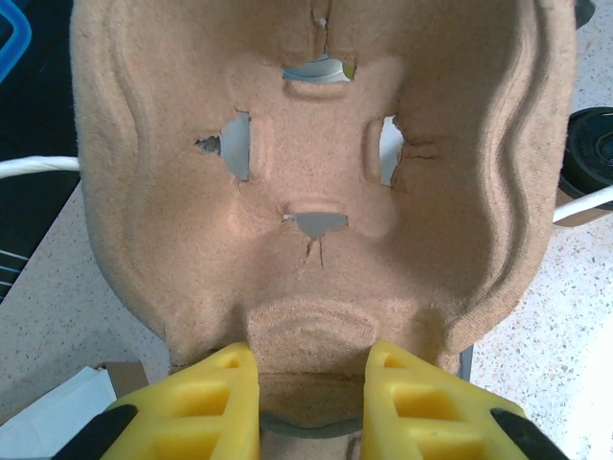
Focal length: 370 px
camera to pixel x=80, y=108 distance pls Answer: 0.077 m
Quick one: pixel x=324, y=150 nearer the lens than pixel x=63, y=38? Answer: Yes
How much distance separates the camera from the pulp cup carrier at x=316, y=144? Answer: 0.110 m
Which is the more distant of pixel x=230, y=105 and pixel x=576, y=404? Answer: Pixel x=576, y=404
Who's closer to the camera, pixel x=510, y=41 or pixel x=40, y=260? Answer: Pixel x=510, y=41
Straight-line distance, pixel x=80, y=108 to the pulp cup carrier at x=316, y=144? Answer: 0.060 m
Please estimate how far pixel x=230, y=105 lies from pixel x=63, y=38. Answer: 0.462 m
